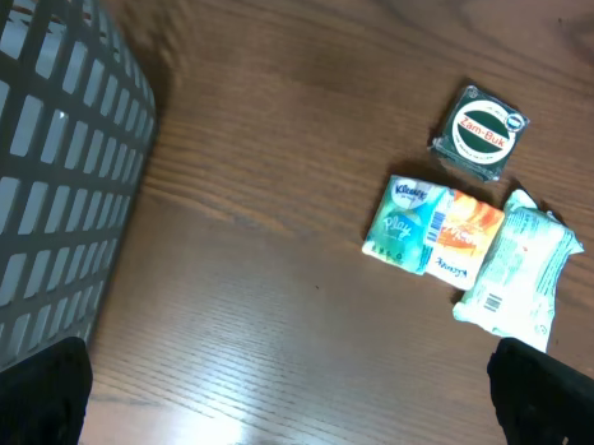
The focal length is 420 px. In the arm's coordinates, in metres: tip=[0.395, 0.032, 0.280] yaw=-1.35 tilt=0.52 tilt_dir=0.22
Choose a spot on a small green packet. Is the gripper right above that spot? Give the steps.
Small green packet: pixel (485, 125)
Spot straight below the gripper: (284, 273)
Error right in the image ≈ 0.174 m
Error up in the image ≈ 0.130 m
Image right, in the arm's axes = (cos(yaw), sin(yaw)) = (cos(-1.35), sin(-1.35)) = (0.219, -0.976)
Image up, in the arm's axes = (-sin(yaw), cos(yaw)) = (0.976, 0.219)
Move = error right × image right + error up × image up = 0.174 × (0.219, -0.976) + 0.130 × (0.976, 0.219) = (0.165, -0.141) m
New position = tip + move = (0.395, 0.032) + (0.165, -0.141) = (0.560, -0.109) m
Distance to move = √(0.165² + (-0.141)²) = 0.217 m
Lined up (within 0.02 m)? 0.217 ≥ 0.02, so no
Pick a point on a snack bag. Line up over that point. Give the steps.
Snack bag: pixel (474, 219)
Spot straight below the gripper: (284, 273)
Error right in the image ≈ 0.161 m
Error up in the image ≈ 0.048 m
Image right, in the arm's axes = (cos(yaw), sin(yaw)) = (cos(-1.35), sin(-1.35)) = (0.219, -0.976)
Image up, in the arm's axes = (-sin(yaw), cos(yaw)) = (0.976, 0.219)
Move = error right × image right + error up × image up = 0.161 × (0.219, -0.976) + 0.048 × (0.976, 0.219) = (0.082, -0.147) m
New position = tip + move = (0.395, 0.032) + (0.082, -0.147) = (0.477, -0.115) m
Distance to move = √(0.082² + (-0.147)²) = 0.168 m
Lined up to begin with (within 0.02 m)? 0.168 ≥ 0.02, so no
